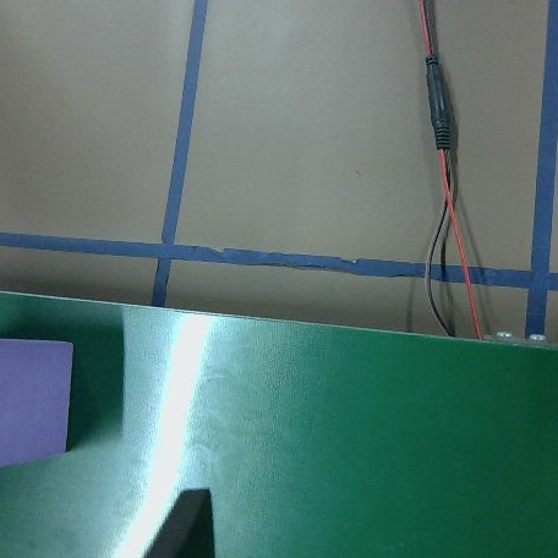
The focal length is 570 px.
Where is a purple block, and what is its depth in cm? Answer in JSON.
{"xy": [9, 404], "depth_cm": 26.5}
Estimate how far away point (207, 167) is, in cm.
38.0
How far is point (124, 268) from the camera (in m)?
0.39
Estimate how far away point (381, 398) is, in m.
0.26
